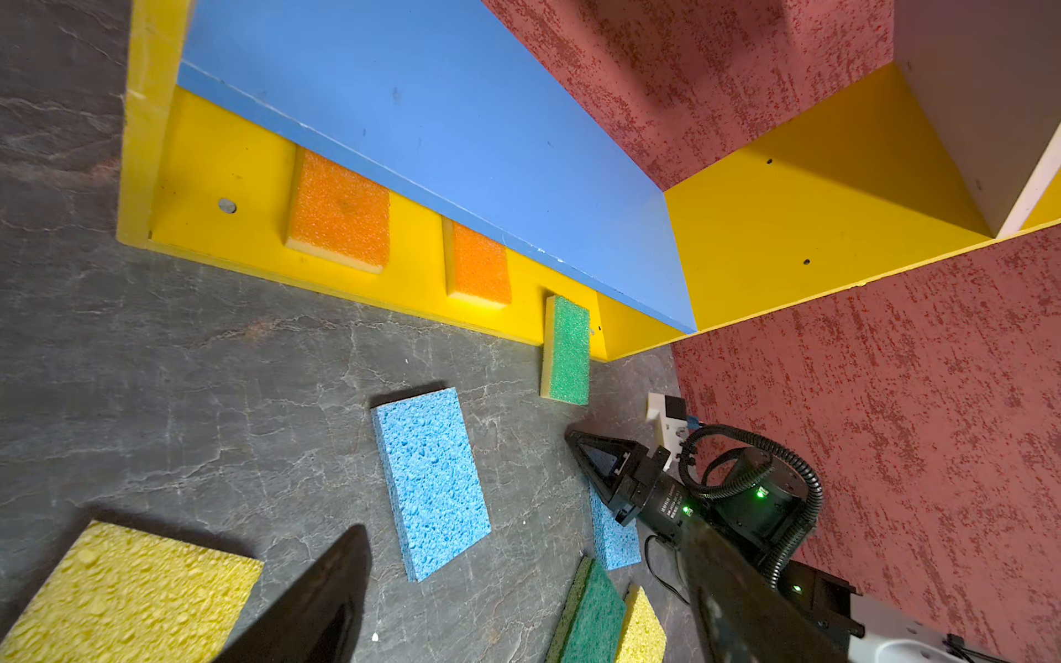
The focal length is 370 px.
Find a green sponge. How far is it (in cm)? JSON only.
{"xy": [565, 360], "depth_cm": 45.0}
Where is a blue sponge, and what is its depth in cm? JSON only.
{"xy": [421, 436], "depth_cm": 29.8}
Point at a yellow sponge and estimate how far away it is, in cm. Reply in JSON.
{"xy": [141, 597], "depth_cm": 17.1}
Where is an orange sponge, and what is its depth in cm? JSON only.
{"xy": [340, 205], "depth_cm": 28.2}
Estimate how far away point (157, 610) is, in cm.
17.3
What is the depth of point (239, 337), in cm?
23.9
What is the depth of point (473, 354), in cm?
38.0
